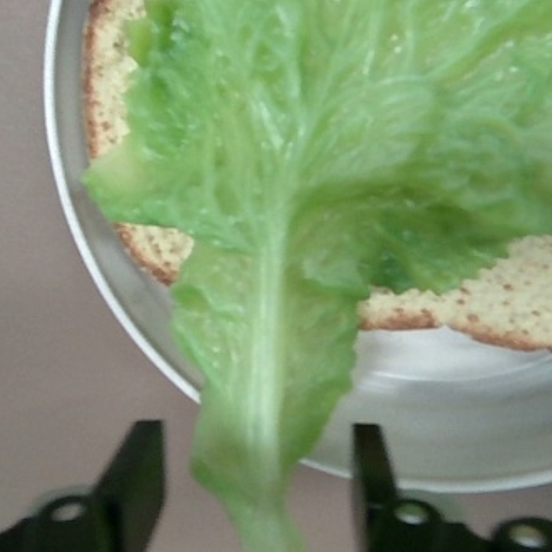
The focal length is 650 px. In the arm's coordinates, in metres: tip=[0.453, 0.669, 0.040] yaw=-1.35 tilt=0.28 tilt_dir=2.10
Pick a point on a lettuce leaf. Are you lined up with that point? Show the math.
Lettuce leaf: pixel (387, 52)
Going straight down, the gripper lands at: (261, 459)
Gap right in the image ≈ 0.030 m
Gap up in the image ≈ 0.099 m
Image right, in the arm's axes = (cos(yaw), sin(yaw)) = (cos(-1.35), sin(-1.35)) = (0.219, -0.976)
Image up, in the arm's axes = (-sin(yaw), cos(yaw)) = (0.976, 0.219)
Move = gap right × image right + gap up × image up = 0.030 × (0.219, -0.976) + 0.099 × (0.976, 0.219) = (0.103, -0.008) m
New position = tip + move = (0.453, 0.669) + (0.103, -0.008) = (0.556, 0.661) m
Length of the move = √(0.103² + (-0.008)²) = 0.103 m
Lined up (within 0.02 m)? 0.103 ≥ 0.02, so no
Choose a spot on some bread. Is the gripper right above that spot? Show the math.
Bread: pixel (551, 296)
Going straight down, the gripper lands at: (261, 459)
Gap right in the image ≈ 0.069 m
Gap up in the image ≈ 0.041 m
Image right, in the arm's axes = (cos(yaw), sin(yaw)) = (cos(-1.35), sin(-1.35)) = (0.219, -0.976)
Image up, in the arm's axes = (-sin(yaw), cos(yaw)) = (0.976, 0.219)
Move = gap right × image right + gap up × image up = 0.069 × (0.219, -0.976) + 0.041 × (0.976, 0.219) = (0.055, -0.058) m
New position = tip + move = (0.453, 0.669) + (0.055, -0.058) = (0.508, 0.611) m
Length of the move = √(0.055² + (-0.058)²) = 0.080 m
Lined up (within 0.02 m)? 0.080 ≥ 0.02, so no
